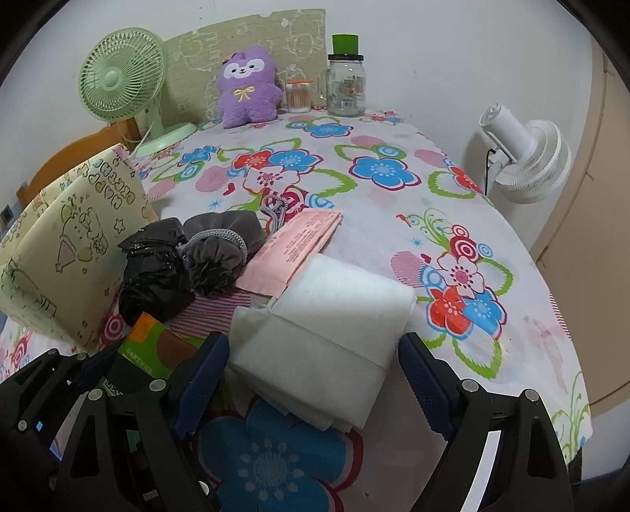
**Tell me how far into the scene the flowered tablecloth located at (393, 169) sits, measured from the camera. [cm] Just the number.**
25.9

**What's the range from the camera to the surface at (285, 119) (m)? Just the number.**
0.432

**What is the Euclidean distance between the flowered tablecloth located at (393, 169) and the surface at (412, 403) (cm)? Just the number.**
24.7

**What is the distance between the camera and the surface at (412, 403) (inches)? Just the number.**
4.1

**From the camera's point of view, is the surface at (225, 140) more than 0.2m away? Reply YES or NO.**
YES.

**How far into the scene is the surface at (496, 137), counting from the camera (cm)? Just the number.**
41.6

